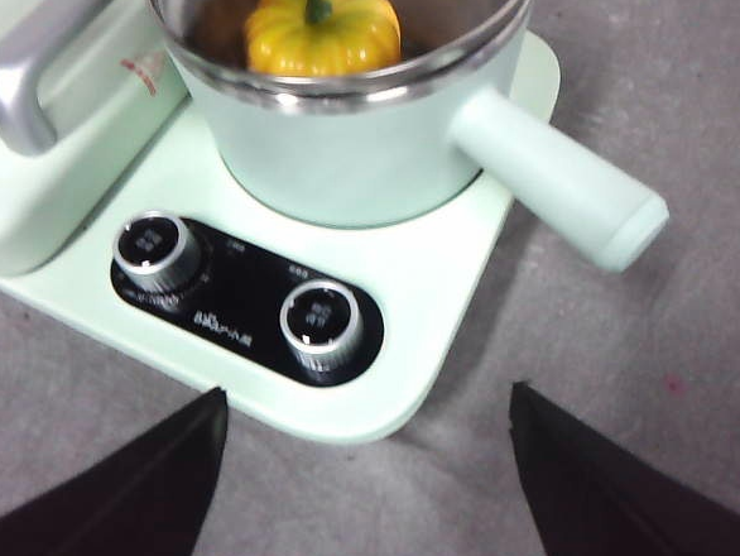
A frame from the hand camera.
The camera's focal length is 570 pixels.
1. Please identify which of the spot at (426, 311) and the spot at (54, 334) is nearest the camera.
the spot at (426, 311)
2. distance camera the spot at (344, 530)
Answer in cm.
around 26.6cm
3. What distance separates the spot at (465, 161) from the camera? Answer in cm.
around 25.3cm
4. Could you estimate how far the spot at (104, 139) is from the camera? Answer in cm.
around 27.5cm
